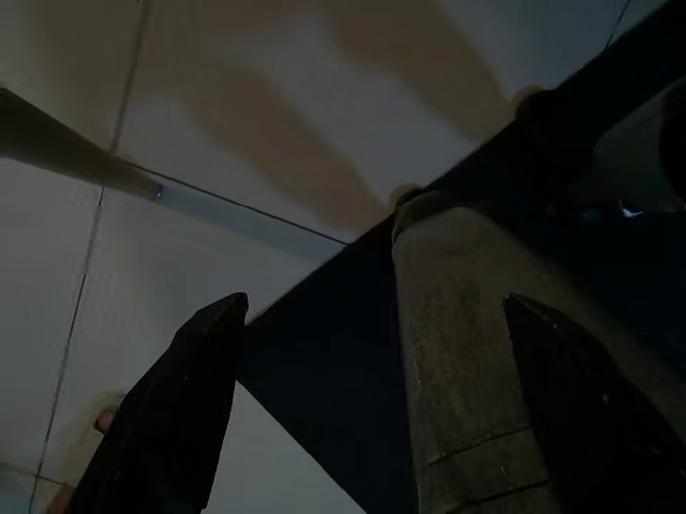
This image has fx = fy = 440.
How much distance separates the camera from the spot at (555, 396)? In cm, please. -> roughly 8.9 centimeters
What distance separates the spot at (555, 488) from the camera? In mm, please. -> roughly 88 millimeters
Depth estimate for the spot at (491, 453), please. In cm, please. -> roughly 10.6 centimeters
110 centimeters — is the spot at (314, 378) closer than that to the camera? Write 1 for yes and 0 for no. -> 1
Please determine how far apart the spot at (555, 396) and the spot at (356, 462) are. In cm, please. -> roughly 49.4 centimeters
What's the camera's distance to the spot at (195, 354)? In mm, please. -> roughly 82 millimeters
